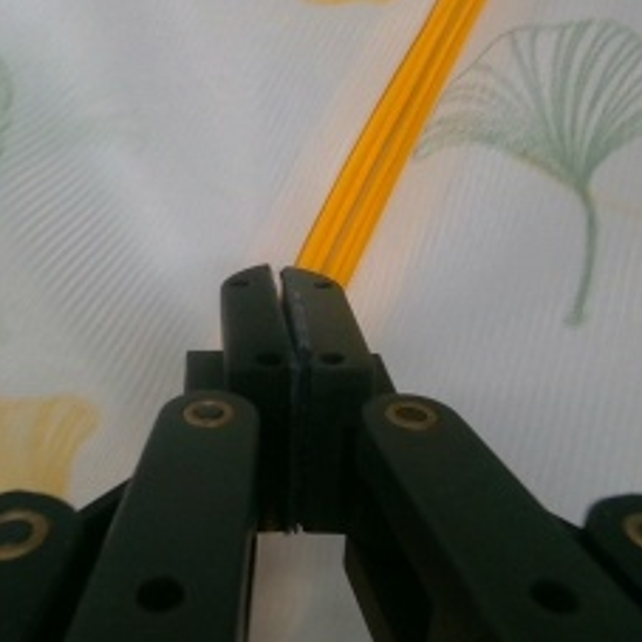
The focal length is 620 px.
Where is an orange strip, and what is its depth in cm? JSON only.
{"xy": [391, 131], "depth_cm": 12.5}
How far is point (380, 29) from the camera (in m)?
0.131
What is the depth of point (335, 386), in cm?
7.6
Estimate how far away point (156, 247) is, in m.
0.118
